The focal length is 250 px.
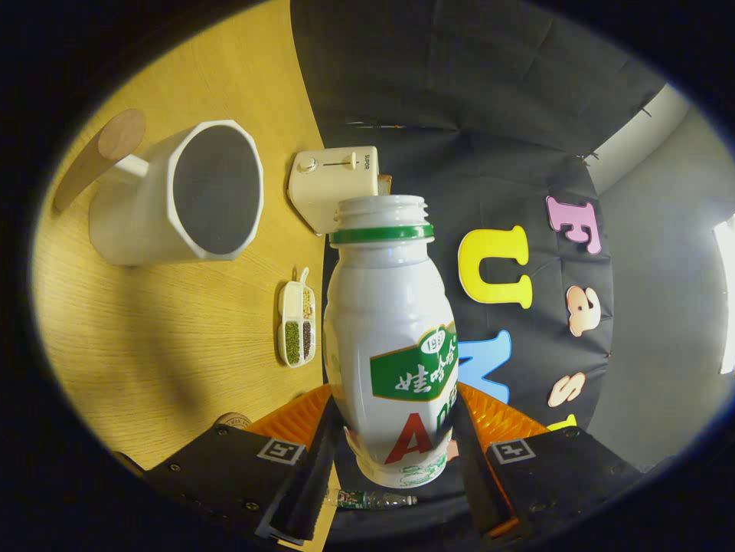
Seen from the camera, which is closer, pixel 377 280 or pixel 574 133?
pixel 377 280

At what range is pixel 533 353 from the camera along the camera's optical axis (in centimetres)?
78.0

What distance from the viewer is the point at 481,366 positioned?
77.1cm

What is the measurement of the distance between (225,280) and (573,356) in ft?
4.115

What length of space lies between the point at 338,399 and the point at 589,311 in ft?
4.181

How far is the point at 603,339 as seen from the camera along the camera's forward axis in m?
0.788

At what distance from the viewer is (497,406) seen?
0.092 metres

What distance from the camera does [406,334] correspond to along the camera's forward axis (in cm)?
8.1

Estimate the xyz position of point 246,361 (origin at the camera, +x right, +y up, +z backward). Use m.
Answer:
(-0.188, -0.144, -0.331)

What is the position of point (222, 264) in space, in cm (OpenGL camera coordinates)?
(-19.8, 1.9, -30.0)

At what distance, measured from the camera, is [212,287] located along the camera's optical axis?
0.275m

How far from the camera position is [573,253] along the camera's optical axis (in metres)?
0.890

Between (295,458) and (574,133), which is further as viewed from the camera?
(574,133)

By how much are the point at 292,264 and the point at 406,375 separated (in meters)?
0.538

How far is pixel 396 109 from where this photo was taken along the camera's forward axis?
2.733 feet

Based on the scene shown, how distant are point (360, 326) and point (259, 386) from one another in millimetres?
367

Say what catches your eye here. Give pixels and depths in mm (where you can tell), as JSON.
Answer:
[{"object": "small white divided dish", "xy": [296, 322], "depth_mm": 494}, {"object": "round wooden coaster", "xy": [233, 419], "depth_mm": 245}, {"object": "white faceted cup", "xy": [183, 195]}, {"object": "white juice bottle", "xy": [390, 345], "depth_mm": 81}, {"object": "cream toaster", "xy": [332, 180], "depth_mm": 475}]

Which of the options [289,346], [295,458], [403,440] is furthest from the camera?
[289,346]
